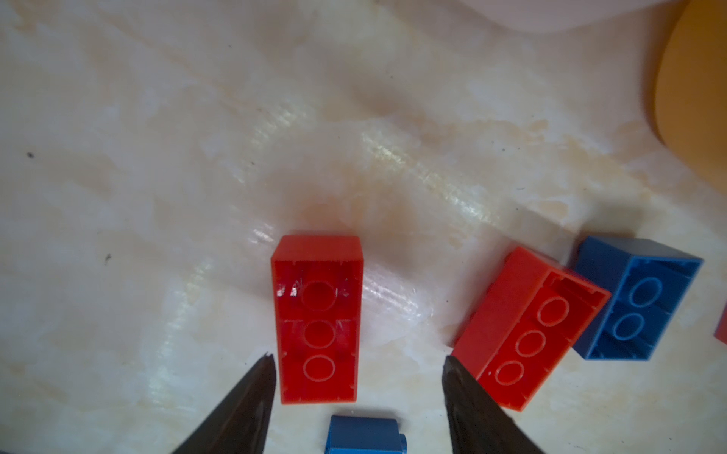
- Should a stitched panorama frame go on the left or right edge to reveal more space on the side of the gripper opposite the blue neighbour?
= left
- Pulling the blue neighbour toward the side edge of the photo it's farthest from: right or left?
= left
